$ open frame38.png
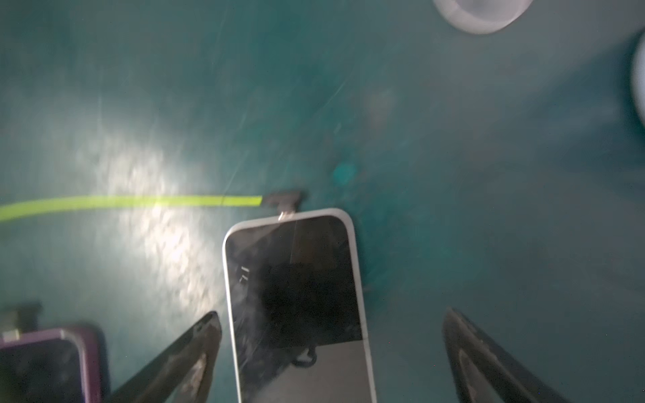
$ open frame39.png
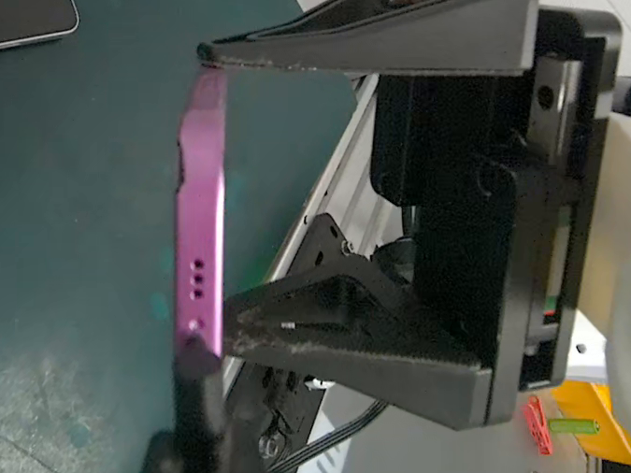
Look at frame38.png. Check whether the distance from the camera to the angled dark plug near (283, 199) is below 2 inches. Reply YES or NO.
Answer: NO.
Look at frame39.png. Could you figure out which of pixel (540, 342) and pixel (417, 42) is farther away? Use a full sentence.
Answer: Of pixel (540, 342) and pixel (417, 42), the one farther from the camera is pixel (540, 342).
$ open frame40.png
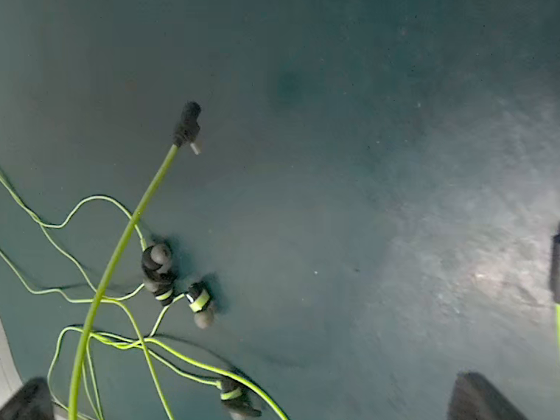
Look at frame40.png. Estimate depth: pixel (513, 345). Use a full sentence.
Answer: The camera sees pixel (513, 345) at a depth of 7.5 inches.
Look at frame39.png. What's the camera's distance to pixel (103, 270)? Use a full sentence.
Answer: Pixel (103, 270) is at a depth of 14.1 inches.
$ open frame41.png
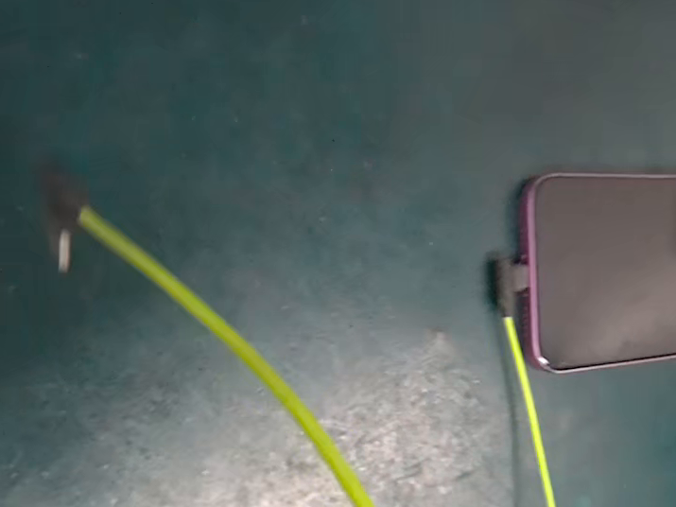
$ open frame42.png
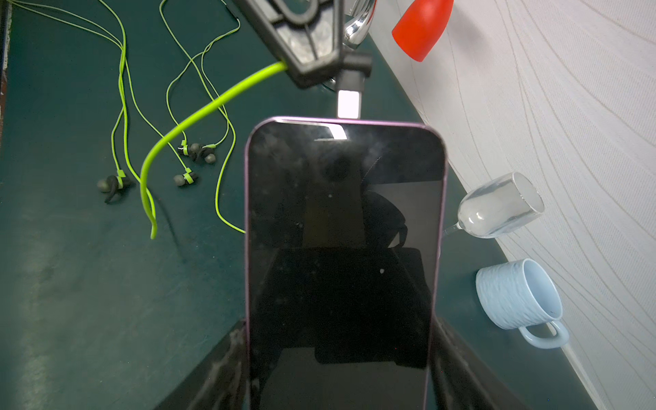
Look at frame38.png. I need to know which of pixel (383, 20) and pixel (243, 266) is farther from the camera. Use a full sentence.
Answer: Of pixel (383, 20) and pixel (243, 266), the one sitting further away is pixel (383, 20).
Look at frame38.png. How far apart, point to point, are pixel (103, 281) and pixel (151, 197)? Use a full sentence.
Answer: Going straight from pixel (103, 281) to pixel (151, 197) covers 2.0 inches.
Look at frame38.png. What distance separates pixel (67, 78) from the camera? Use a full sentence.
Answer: The range from the camera to pixel (67, 78) is 5.3 inches.
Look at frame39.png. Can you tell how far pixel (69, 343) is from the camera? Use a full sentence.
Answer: By my estimate, pixel (69, 343) is 13.1 inches from the camera.
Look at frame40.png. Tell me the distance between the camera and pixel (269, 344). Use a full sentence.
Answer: The distance from the camera to pixel (269, 344) is 11.3 inches.
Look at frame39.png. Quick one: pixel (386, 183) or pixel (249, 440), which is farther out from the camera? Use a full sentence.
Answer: Of pixel (249, 440) and pixel (386, 183), the more remote from the camera is pixel (249, 440).
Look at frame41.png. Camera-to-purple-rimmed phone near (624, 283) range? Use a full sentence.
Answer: The range from the camera to the purple-rimmed phone near (624, 283) is 9.8 inches.
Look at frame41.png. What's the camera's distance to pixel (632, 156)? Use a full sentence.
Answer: The range from the camera to pixel (632, 156) is 10.0 inches.
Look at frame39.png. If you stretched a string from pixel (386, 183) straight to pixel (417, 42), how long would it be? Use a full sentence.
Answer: Going straight from pixel (386, 183) to pixel (417, 42) covers 2.9 inches.
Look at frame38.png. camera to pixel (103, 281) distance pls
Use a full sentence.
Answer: The distance between the lens and pixel (103, 281) is 5.1 inches.
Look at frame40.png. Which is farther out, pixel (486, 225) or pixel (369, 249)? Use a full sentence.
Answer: Depth comparison of pixel (486, 225) and pixel (369, 249): the farther is pixel (369, 249).
